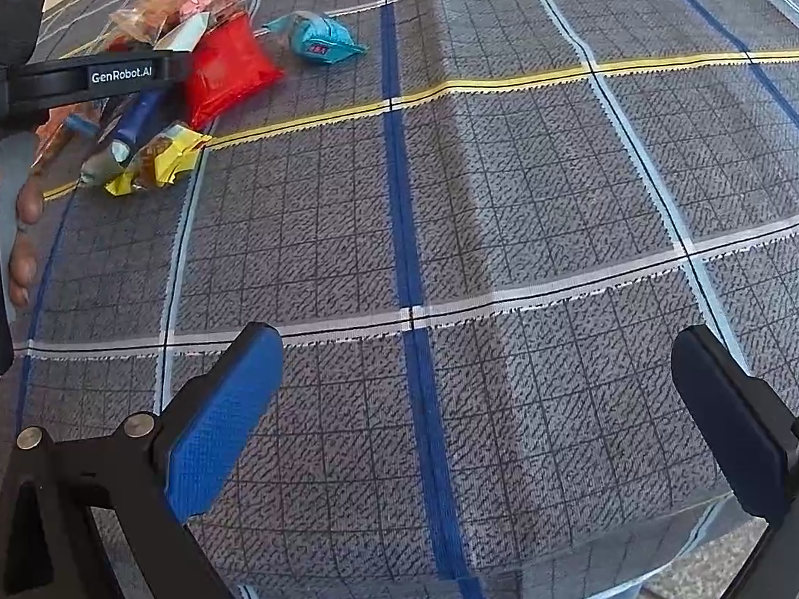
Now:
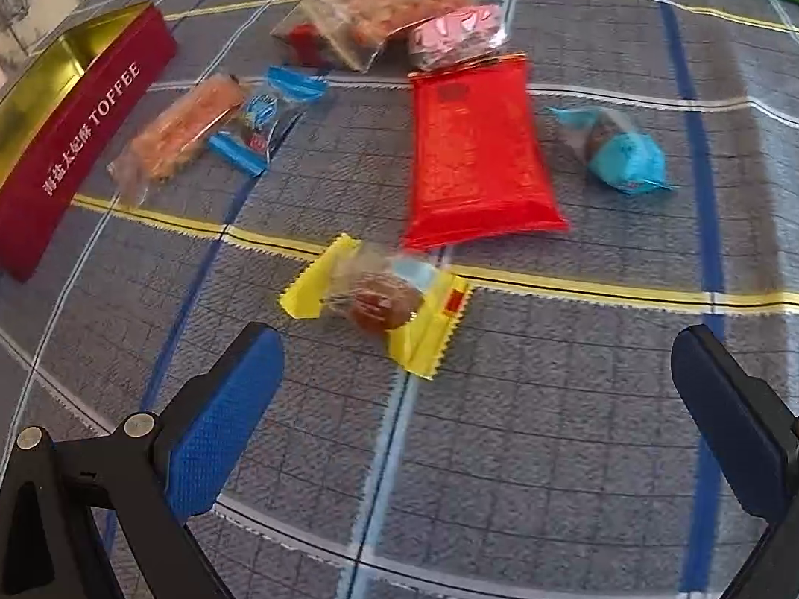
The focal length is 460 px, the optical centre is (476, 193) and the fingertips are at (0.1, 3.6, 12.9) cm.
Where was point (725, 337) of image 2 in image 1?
[402, 121]
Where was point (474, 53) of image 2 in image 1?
[219, 9]
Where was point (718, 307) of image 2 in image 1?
[395, 106]
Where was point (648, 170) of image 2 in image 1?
[325, 36]
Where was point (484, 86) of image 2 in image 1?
[226, 29]
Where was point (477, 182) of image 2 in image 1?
[220, 83]
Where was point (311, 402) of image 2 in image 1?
[133, 252]
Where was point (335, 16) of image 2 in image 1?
[131, 18]
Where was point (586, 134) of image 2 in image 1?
[289, 32]
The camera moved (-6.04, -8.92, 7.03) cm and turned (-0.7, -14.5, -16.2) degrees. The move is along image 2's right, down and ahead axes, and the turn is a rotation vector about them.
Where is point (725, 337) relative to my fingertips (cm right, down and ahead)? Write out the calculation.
Same point in image 1: (402, 121)
Lens distortion: too large to triangulate
Depth by eye ~ 14.3 cm
Right of the camera ~ 9.0 cm
Down from the camera ~ 5.2 cm
From the fingertips = (right, down, depth) - fingertips = (9.0, 5.2, 14.3) - (0.1, 3.6, 12.9) = (8.9, 1.6, 1.4) cm
Is that point where the fingertips would close? no
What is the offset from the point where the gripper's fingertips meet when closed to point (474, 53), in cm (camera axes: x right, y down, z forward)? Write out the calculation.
Same point in image 1: (219, 9)
Lens distortion: too large to triangulate
Depth by eye ~ 23.2 cm
Right of the camera ~ -0.1 cm
Down from the camera ~ -7.3 cm
From the fingertips = (right, down, depth) - fingertips = (-0.1, -7.3, 23.2) - (0.1, 3.6, 12.9) = (-0.2, -10.9, 10.3) cm
Is that point where the fingertips would close? no
